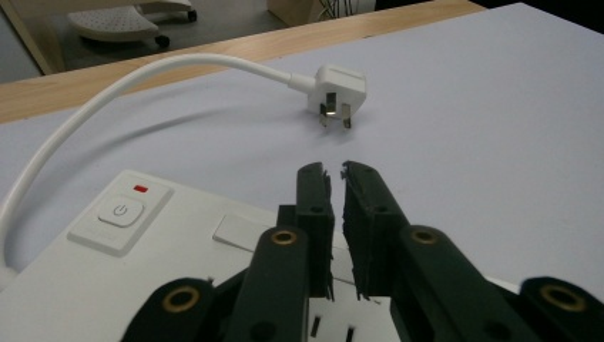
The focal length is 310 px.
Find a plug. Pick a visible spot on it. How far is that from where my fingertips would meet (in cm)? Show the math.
Where the fingertips would meet: at (328, 191), depth ≈ 11.4 cm
Plug: at (338, 91), depth ≈ 20.7 cm
Forward = object depth - fingertip depth = 20.7 - 11.4 = 9.3 cm
Right of the fingertips ≈ 1.4 cm
Down from the fingertips ≈ -6.0 cm
Distance = √(forward² + right² + down²) = √(9.3² + 1.4² + (-6.0)²) = 11.2 cm
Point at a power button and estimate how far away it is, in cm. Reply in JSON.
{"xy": [120, 210], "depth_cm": 13.7}
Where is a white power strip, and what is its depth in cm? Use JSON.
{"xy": [160, 231], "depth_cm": 13.4}
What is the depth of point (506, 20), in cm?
39.2
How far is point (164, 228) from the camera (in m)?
0.135
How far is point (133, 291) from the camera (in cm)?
11.6
